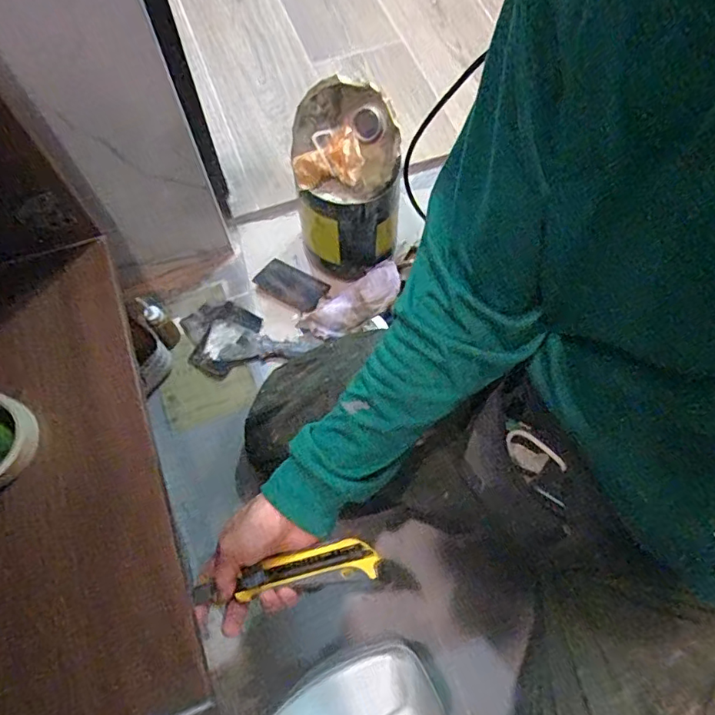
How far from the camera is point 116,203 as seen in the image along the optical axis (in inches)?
30.11

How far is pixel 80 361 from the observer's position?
27.59 inches

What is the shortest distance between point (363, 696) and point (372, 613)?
206 mm

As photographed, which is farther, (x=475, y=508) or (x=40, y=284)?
(x=40, y=284)

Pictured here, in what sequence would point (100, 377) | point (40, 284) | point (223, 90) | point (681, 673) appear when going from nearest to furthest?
1. point (681, 673)
2. point (40, 284)
3. point (100, 377)
4. point (223, 90)

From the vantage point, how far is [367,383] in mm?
453

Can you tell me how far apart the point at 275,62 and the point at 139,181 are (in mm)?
545

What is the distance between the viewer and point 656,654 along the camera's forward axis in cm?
44.9

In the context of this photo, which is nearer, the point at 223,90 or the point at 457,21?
the point at 223,90

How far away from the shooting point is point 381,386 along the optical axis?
0.450 metres

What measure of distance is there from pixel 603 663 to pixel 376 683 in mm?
207

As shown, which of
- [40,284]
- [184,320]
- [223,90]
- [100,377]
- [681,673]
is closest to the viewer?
[681,673]

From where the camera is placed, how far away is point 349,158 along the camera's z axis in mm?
678

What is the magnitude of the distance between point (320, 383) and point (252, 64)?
32.56 inches

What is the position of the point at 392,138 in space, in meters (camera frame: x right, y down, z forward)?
(0.045, -0.282, 0.677)

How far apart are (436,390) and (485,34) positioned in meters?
1.081

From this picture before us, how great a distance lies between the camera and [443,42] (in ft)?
3.837

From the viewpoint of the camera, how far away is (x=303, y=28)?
1.199 metres

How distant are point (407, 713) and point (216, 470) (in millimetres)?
444

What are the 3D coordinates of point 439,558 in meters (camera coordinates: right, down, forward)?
(0.114, 0.279, 0.729)

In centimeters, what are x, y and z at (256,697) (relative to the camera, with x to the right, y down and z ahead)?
(-12.7, 42.7, 65.9)

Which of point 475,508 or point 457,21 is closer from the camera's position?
point 475,508

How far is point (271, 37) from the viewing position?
3.844ft
